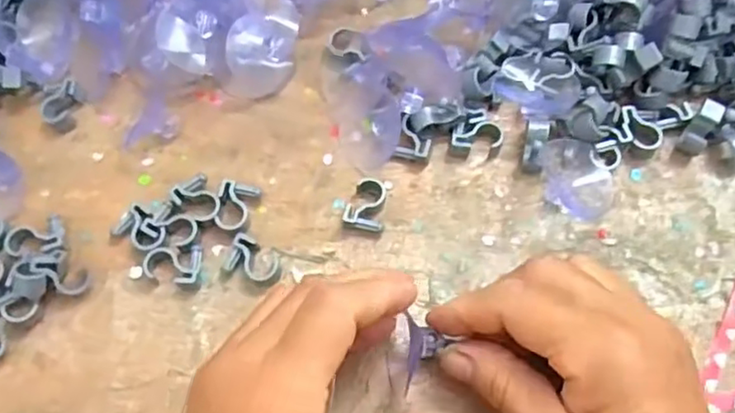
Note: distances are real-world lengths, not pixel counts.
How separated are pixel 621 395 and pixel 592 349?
0.02 meters

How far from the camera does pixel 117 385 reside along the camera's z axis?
27.9 centimetres

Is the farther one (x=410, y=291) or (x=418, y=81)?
(x=418, y=81)

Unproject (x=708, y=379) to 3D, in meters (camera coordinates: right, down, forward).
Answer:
(0.146, 0.074, 0.277)

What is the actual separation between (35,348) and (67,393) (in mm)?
25

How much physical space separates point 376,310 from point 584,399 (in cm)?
7.6

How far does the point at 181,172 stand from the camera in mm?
320

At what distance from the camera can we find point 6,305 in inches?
11.15

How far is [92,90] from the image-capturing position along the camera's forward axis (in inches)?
13.21

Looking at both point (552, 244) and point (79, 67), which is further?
point (79, 67)

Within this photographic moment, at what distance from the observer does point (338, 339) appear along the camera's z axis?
217 mm

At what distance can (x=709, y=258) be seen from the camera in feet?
0.98

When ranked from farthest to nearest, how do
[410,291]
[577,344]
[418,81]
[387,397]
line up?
[418,81]
[387,397]
[410,291]
[577,344]

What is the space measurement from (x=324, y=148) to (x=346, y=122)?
18 mm

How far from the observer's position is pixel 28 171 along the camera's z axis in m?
0.32

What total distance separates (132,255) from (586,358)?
0.664 ft

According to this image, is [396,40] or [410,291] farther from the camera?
[396,40]

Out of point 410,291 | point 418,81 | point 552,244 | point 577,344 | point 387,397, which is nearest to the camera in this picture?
point 577,344

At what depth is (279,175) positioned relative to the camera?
1.044ft

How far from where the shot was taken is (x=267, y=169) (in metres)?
0.32

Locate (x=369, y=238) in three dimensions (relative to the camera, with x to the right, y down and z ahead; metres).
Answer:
(0.001, 0.015, 0.303)

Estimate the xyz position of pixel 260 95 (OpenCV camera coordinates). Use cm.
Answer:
(-5.5, -5.7, 33.6)

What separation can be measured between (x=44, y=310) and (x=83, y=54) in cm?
13.4
